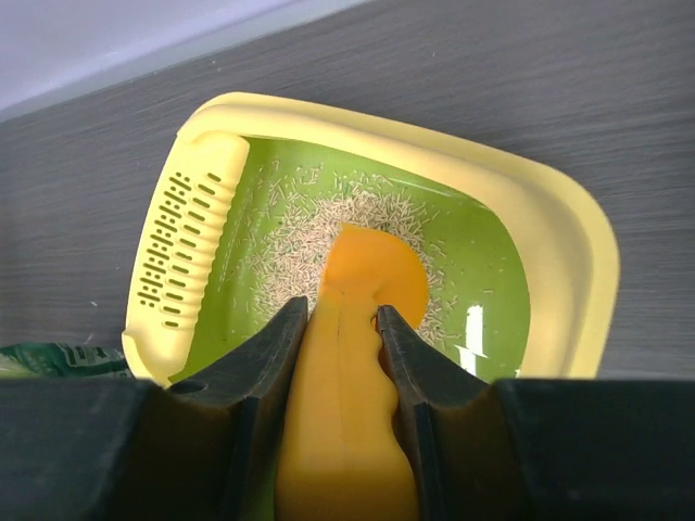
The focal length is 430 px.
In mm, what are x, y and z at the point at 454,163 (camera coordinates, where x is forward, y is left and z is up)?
(216, -54, 49)

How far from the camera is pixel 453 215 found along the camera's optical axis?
1.132 ft

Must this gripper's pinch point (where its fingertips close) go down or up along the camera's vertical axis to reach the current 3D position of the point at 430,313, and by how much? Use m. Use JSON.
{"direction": "down", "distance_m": 0.026}

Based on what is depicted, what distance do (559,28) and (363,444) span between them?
0.357 m

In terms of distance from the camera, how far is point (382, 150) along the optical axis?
22.8 centimetres

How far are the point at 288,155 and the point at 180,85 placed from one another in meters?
0.188

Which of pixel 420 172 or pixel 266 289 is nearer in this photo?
pixel 420 172

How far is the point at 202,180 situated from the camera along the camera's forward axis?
1.157ft

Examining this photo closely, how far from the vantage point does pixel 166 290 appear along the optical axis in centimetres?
36.7

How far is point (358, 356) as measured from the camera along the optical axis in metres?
0.107

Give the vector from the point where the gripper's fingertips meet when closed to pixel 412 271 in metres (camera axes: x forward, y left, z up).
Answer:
(0.036, -0.030, 0.013)

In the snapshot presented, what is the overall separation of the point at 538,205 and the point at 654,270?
153mm

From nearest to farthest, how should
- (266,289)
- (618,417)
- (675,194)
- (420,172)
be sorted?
(618,417), (420,172), (675,194), (266,289)

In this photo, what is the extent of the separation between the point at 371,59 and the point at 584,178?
0.693 ft

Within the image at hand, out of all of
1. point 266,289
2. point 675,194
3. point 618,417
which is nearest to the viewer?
point 618,417

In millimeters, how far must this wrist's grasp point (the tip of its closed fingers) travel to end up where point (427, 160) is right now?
109

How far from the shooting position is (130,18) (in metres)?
0.472

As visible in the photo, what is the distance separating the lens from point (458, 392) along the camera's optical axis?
0.074 metres

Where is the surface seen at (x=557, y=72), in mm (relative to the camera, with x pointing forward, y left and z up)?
(319, -158, 143)

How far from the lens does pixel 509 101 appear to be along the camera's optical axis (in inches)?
13.15

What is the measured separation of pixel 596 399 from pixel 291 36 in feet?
1.528

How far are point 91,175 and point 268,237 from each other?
1.030 feet

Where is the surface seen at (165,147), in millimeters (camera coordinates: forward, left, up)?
(504, 219, 135)

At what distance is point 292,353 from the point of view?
10.4cm

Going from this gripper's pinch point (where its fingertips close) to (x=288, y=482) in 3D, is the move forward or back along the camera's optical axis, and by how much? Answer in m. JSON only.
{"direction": "back", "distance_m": 0.078}

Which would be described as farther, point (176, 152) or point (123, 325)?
point (123, 325)
